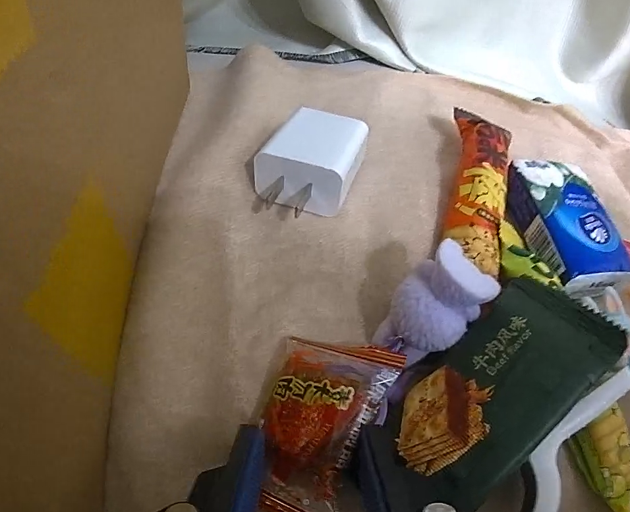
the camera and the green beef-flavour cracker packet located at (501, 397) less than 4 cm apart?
No
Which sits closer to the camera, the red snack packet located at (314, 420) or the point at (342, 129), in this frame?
red snack packet located at (314, 420)
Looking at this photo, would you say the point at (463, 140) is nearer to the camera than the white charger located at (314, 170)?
No
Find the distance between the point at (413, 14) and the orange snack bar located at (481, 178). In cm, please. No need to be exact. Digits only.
14
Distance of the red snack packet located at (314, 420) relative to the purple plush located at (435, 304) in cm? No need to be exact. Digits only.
5
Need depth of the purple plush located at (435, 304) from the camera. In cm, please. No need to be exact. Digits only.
13
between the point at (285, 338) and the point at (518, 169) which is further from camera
point at (518, 169)
